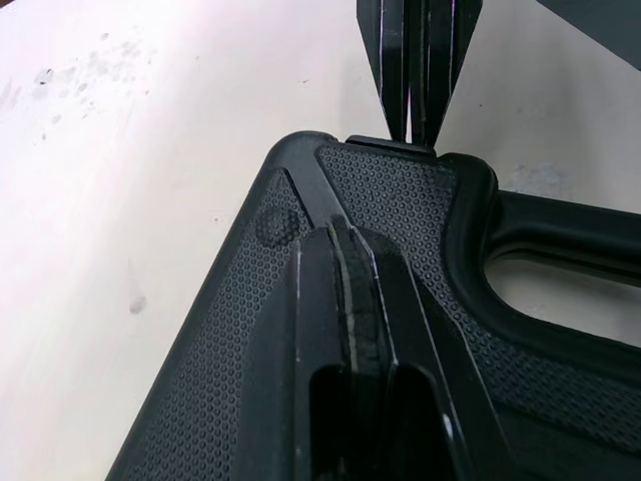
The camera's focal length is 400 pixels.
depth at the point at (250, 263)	0.11 meters.
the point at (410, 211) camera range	0.10 meters.
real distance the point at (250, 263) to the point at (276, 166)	0.03 meters.
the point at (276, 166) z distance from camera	0.13 meters.
